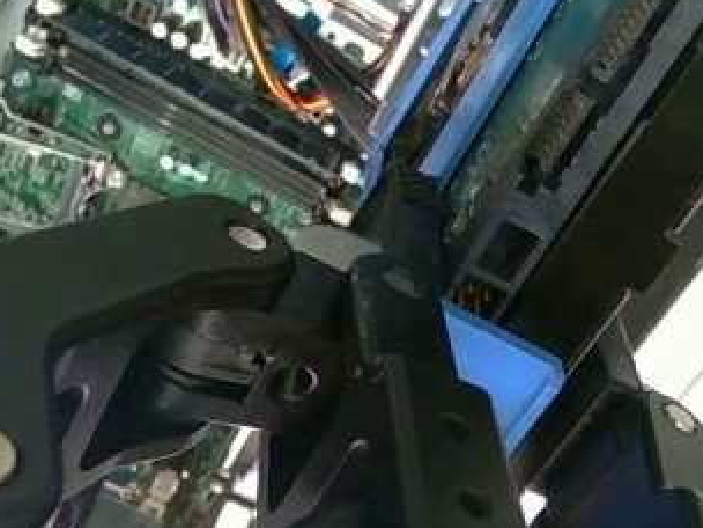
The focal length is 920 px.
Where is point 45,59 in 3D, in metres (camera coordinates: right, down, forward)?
(-0.130, -0.087, 0.409)

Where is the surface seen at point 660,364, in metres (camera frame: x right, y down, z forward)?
(0.160, 0.052, 0.463)

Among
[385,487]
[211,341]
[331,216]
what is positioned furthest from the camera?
[331,216]

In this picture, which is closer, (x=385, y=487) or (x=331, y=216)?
(x=385, y=487)

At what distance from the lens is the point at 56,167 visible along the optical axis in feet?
1.46

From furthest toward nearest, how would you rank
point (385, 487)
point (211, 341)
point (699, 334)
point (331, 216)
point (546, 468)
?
1. point (699, 334)
2. point (331, 216)
3. point (546, 468)
4. point (211, 341)
5. point (385, 487)

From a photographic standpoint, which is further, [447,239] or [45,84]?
[45,84]

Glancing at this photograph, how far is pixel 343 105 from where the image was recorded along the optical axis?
347mm

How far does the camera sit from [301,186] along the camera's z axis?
16.68 inches

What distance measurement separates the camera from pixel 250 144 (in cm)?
41.8

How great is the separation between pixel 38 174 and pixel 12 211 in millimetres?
24

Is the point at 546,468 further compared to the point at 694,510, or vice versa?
the point at 546,468

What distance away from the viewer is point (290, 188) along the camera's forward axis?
1.398 ft

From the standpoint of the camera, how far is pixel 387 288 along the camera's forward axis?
0.12 metres

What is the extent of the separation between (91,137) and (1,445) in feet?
1.27

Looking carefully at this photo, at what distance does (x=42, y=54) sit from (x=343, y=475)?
14.12 inches

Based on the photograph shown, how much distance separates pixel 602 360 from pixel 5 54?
379 millimetres

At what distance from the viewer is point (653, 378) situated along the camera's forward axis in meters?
0.47

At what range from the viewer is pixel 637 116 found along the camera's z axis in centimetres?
11.7

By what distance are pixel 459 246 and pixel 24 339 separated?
0.07 m

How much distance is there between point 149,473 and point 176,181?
160 mm

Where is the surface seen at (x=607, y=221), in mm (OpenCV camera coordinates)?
(35, -6, 123)

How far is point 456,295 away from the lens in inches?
5.25
